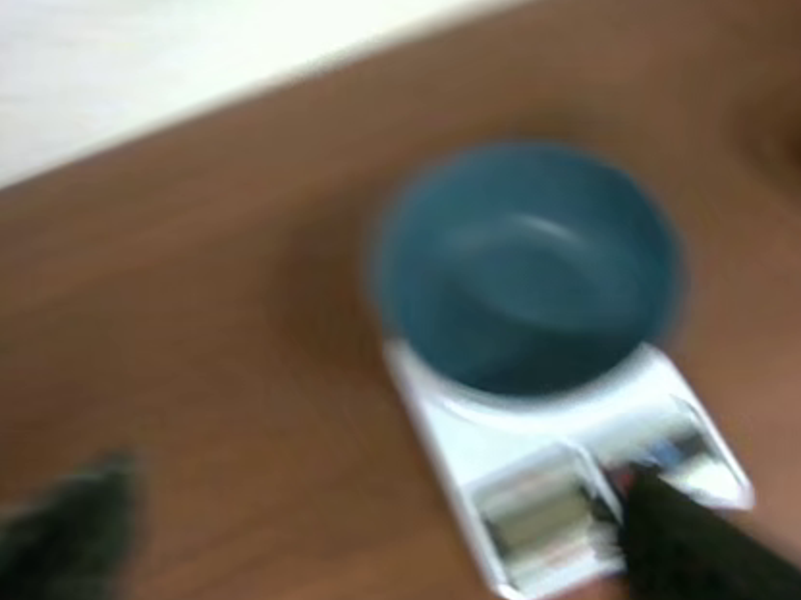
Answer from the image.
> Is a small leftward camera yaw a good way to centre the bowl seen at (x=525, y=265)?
no
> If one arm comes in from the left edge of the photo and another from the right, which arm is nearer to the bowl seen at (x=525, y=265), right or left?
right
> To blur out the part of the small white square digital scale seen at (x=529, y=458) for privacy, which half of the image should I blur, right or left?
right
